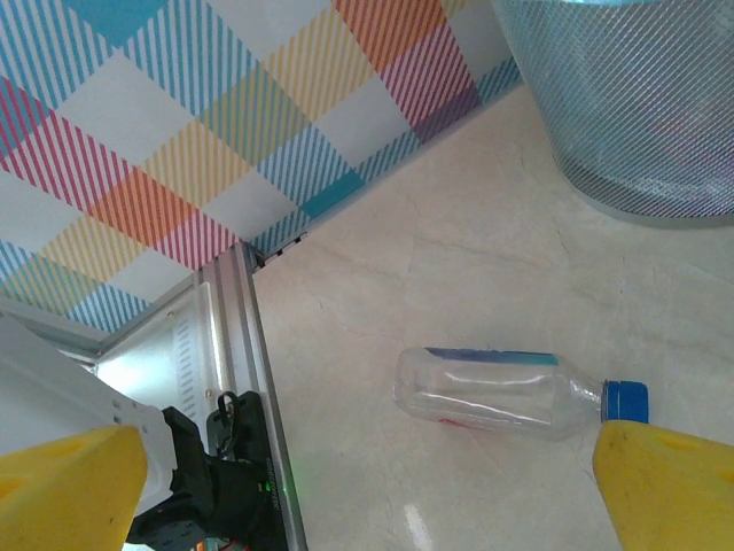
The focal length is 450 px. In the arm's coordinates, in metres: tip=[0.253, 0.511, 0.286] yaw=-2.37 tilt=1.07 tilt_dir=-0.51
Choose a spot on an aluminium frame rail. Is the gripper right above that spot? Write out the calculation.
Aluminium frame rail: pixel (235, 380)
Going straight down, the gripper lands at: (557, 513)
Error right in the picture ≈ -0.309 m
Error up in the picture ≈ 0.141 m
Picture right, in the arm's axes = (cos(yaw), sin(yaw)) = (cos(-2.37), sin(-2.37)) = (-0.717, -0.697)
Picture up, in the arm's axes = (-sin(yaw), cos(yaw)) = (0.697, -0.717)
Move = error right × picture right + error up × picture up = -0.309 × (-0.717, -0.697) + 0.141 × (0.697, -0.717) = (0.320, 0.114) m
Target = tip + move = (0.253, 0.511) + (0.320, 0.114) = (0.573, 0.625) m
Distance to move = √(0.320² + 0.114²) = 0.340 m
Lined up (within 0.02 m)? 0.340 ≥ 0.02, so no
